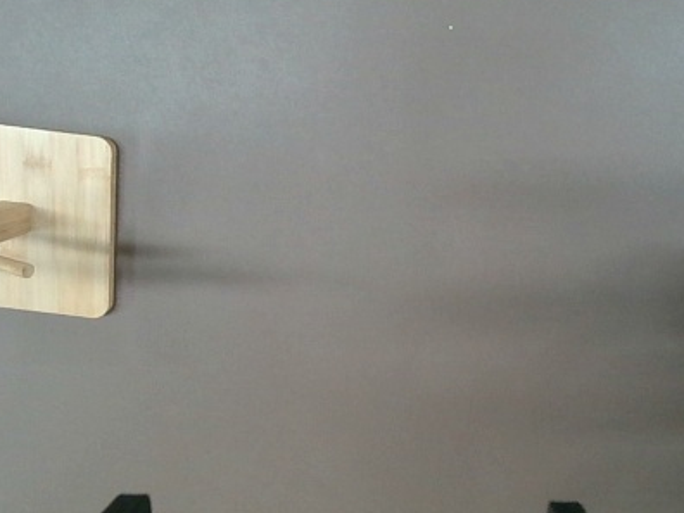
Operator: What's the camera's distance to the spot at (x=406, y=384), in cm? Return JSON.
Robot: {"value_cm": 62.1}
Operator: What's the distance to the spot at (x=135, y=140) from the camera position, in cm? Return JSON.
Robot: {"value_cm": 59.1}
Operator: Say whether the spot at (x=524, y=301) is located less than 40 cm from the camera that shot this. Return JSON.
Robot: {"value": false}
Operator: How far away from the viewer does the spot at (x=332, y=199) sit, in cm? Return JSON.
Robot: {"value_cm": 59.1}
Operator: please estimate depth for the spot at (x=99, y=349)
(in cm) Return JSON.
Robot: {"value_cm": 63.3}
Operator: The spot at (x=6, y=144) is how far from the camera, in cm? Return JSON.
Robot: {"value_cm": 58.9}
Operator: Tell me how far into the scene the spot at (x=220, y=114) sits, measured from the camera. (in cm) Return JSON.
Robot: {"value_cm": 58.2}
